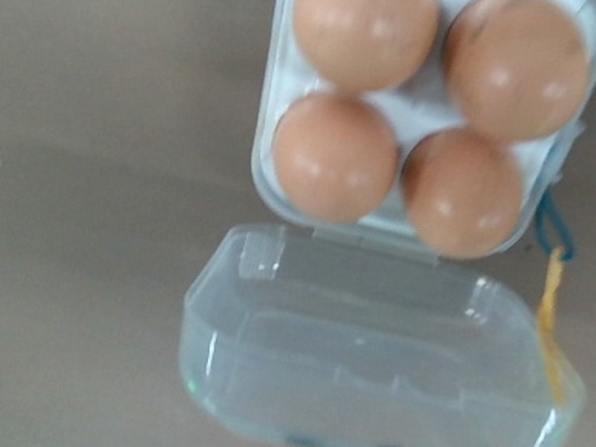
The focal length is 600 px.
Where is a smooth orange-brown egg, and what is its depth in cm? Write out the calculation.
Pixel: (462, 181)
Opposite edges: (451, 130), (476, 256)
Size in the image = sqrt((476 - 451)^2 + (256 - 130)^2) = 128 px
Actual size: about 4.3 cm
Depth = focal length * actual size / size in the image = 600 * 4.3 / 128 = 20.2 cm
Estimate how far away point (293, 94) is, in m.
0.194
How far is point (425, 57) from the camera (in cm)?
17.4
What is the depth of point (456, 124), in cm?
19.9
